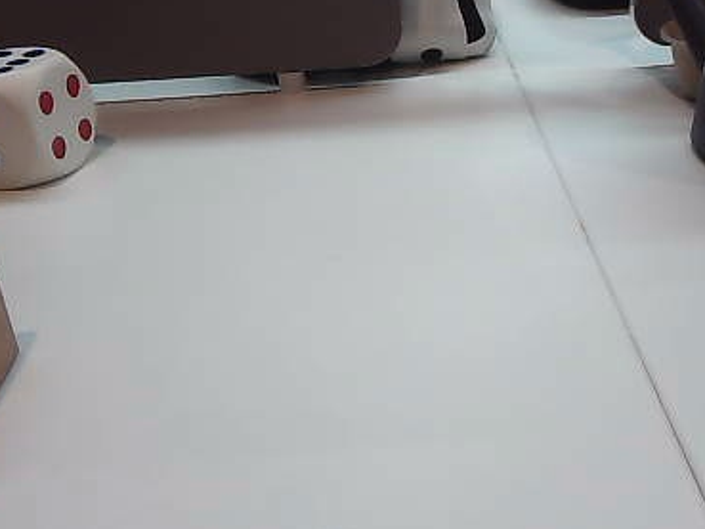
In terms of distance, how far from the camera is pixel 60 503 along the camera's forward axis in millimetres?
346

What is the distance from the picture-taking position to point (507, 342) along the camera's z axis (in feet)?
1.34

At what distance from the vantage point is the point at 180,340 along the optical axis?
437mm

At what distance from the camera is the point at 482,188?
22.08 inches

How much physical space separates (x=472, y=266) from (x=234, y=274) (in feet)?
0.43

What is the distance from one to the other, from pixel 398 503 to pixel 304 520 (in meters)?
0.04

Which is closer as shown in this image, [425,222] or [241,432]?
[241,432]

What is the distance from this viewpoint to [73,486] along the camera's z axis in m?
0.35

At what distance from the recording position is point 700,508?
309 millimetres

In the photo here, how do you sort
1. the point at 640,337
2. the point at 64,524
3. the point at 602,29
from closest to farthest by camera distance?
the point at 64,524 → the point at 640,337 → the point at 602,29

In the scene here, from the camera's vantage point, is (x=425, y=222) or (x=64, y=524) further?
(x=425, y=222)

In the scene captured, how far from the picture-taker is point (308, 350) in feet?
1.37

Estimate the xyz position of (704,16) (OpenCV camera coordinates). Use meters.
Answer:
(0.251, -0.177, 0.599)

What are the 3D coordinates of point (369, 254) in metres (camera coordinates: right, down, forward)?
(0.010, -0.005, 0.494)

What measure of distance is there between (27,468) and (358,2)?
18.97 inches

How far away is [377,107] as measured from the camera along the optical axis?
0.71 meters

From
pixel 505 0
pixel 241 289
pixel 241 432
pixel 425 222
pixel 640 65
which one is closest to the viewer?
pixel 241 432

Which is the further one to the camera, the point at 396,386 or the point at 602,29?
the point at 602,29

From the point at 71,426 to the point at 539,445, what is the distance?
198 mm

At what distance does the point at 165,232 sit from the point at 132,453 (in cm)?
20.4

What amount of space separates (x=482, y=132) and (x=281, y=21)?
8.07 inches

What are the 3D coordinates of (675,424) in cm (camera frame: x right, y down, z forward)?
(13.1, 6.5, 34.8)

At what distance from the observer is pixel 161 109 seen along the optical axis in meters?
0.75
